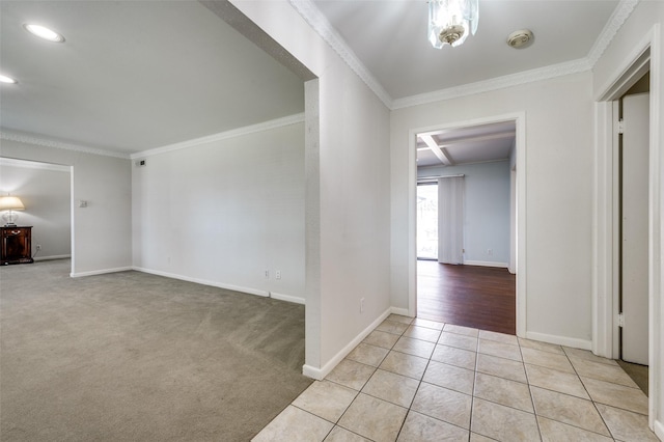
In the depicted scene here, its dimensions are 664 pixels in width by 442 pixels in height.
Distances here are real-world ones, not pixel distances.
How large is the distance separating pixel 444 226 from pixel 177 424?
6865mm

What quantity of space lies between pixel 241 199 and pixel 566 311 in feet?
13.6

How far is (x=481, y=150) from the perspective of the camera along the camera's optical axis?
566cm

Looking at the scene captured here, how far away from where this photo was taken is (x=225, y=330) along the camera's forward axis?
9.02 feet

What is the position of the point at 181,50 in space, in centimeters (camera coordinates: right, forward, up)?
(-126, 219, 142)

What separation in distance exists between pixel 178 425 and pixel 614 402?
2616 mm

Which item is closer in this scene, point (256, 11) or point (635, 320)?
point (256, 11)

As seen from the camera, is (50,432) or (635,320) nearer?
(50,432)

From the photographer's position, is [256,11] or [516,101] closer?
[256,11]

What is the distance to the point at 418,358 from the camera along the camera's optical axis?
2.17 meters

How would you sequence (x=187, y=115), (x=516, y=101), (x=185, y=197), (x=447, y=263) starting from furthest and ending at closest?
(x=447, y=263) > (x=185, y=197) > (x=187, y=115) > (x=516, y=101)

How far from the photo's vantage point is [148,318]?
10.1ft

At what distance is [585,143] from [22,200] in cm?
1157

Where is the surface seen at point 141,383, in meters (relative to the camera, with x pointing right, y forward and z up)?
(-1.35, 1.87, -1.15)

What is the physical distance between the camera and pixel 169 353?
2283mm

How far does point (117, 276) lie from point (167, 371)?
445 cm

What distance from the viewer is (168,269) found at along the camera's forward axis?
5.21 m

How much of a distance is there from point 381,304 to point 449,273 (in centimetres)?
342

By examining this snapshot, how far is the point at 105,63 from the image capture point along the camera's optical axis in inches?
94.0

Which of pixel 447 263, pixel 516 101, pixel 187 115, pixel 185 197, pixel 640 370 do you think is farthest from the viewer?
pixel 447 263

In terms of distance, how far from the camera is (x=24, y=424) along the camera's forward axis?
4.89 ft

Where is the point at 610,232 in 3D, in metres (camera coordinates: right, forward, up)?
(2.22, 2.10, -0.10)

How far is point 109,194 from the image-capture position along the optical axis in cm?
566
